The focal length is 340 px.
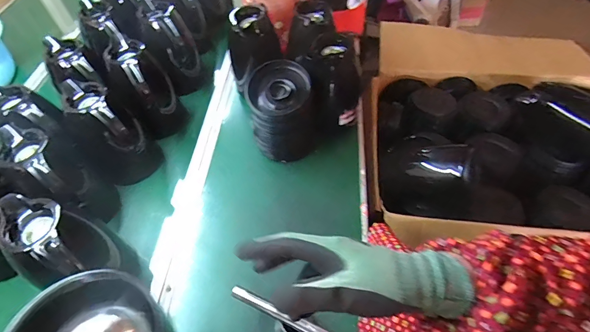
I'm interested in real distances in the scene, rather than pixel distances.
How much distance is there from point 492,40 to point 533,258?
0.956m

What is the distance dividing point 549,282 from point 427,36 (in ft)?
2.871

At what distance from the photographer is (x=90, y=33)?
31.26 inches

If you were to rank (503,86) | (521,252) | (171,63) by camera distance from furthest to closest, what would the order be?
(503,86) → (171,63) → (521,252)

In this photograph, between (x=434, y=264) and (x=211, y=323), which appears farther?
(x=211, y=323)

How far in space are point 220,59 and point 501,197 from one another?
32.40 inches

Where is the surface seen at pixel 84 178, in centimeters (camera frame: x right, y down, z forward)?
(-38.7, 2.4, 61.4)

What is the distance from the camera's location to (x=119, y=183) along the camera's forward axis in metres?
0.699

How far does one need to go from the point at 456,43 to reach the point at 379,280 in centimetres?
91.7

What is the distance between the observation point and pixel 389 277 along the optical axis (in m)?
0.265

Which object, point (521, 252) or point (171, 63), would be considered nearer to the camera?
point (521, 252)

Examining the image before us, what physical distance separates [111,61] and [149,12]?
0.669 feet

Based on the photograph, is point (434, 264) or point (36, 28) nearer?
point (434, 264)

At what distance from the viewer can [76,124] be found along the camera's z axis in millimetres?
632

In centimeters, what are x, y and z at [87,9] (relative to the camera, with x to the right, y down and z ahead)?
(-50.2, -38.0, 81.0)

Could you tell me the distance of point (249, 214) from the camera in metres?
0.683

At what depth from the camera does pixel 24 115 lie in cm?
58.1

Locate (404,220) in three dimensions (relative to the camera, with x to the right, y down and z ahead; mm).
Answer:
(219, 110, 677)

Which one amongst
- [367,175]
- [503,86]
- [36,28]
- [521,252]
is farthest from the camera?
[36,28]

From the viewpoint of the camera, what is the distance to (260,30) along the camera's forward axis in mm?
737

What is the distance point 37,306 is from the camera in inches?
11.54

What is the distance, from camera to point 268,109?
2.132 feet

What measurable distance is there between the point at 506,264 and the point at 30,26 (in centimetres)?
154.8
